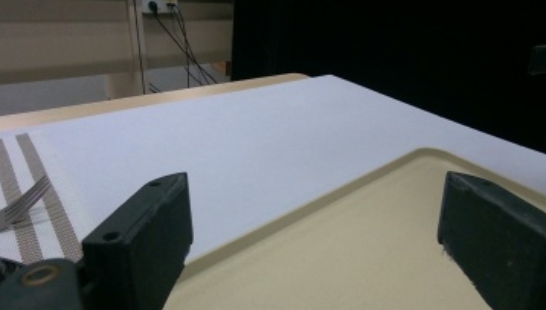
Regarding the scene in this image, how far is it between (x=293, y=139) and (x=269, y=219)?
0.538ft

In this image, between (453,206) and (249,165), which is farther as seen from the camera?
(249,165)

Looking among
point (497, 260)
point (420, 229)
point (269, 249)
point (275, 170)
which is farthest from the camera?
point (275, 170)

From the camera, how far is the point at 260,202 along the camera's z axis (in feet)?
1.02

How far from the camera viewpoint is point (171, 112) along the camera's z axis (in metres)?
0.47

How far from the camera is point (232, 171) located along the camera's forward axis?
0.35 m

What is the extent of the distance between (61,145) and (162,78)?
141.4 cm

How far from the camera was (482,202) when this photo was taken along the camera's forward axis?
7.9 centimetres

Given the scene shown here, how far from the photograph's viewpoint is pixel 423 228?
0.958ft

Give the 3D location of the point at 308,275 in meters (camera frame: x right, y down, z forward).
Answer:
(0.026, 0.087, 0.236)

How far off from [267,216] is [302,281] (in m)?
0.08

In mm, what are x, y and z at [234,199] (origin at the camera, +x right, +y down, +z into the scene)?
(-36, 41, 311)

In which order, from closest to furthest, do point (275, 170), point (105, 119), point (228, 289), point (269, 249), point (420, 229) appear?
point (228, 289), point (269, 249), point (420, 229), point (275, 170), point (105, 119)

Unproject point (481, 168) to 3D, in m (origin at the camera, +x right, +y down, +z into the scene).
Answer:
(0.247, 0.016, 0.379)

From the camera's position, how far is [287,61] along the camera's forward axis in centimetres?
146.4

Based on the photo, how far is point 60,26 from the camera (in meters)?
1.29

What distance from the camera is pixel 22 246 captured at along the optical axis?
0.790ft

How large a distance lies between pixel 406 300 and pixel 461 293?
0.148 ft

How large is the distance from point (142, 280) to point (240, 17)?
4.856 ft

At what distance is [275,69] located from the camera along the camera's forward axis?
4.780 feet

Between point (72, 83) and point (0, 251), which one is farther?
point (72, 83)

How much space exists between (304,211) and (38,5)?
4.553 feet

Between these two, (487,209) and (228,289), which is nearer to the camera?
(487,209)
